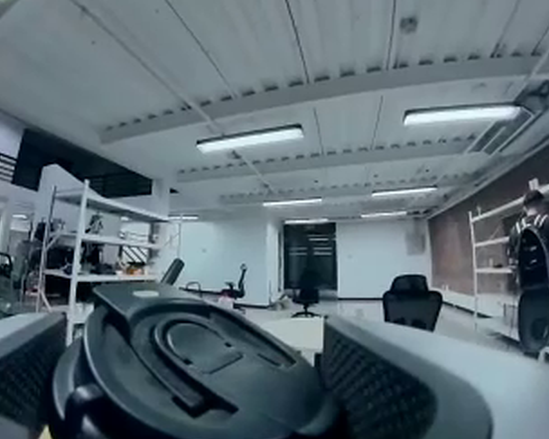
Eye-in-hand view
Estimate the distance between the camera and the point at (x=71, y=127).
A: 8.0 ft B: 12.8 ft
A

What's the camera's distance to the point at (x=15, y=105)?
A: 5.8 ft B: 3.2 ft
A

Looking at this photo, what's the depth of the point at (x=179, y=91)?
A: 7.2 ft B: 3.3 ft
A

